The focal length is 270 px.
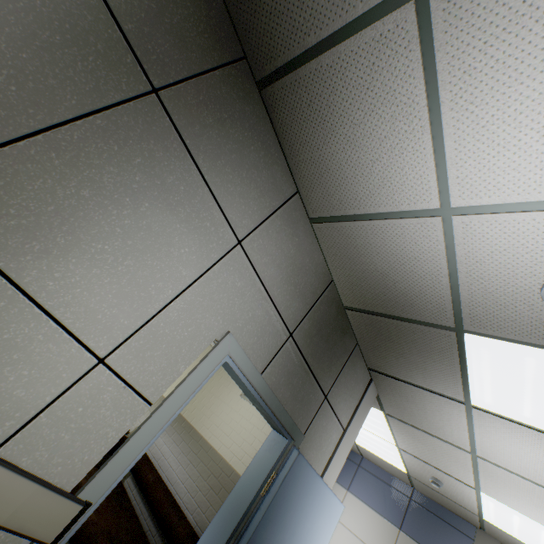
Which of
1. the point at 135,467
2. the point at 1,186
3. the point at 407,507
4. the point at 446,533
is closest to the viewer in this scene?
the point at 1,186

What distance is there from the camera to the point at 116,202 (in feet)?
4.25

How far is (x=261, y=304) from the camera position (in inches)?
78.3

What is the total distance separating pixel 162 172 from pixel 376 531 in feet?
21.2

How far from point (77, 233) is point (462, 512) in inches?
247

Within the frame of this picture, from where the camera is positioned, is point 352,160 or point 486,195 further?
point 352,160

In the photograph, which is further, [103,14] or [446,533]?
[446,533]

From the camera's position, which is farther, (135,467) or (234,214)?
(135,467)

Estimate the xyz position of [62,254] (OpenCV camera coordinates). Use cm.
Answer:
(-90, -7, 117)

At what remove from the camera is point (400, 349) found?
8.54 feet

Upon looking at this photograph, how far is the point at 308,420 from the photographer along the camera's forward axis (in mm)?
2523

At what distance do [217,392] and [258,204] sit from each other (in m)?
3.46

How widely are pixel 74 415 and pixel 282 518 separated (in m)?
1.89

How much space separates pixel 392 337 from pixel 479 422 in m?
1.15

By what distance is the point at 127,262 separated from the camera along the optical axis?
1.35 m

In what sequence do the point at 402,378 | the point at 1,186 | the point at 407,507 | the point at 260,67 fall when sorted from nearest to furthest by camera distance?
the point at 1,186, the point at 260,67, the point at 402,378, the point at 407,507

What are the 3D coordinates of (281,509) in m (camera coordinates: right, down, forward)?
(0.08, 1.89, 2.16)

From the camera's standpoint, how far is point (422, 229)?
5.56ft

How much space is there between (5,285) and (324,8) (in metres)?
1.85

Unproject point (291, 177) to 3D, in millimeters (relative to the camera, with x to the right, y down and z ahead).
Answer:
(154, -730, 2094)

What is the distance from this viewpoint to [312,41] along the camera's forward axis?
1.42 m

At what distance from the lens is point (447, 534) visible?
4.35 metres

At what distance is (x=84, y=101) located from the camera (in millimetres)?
1177
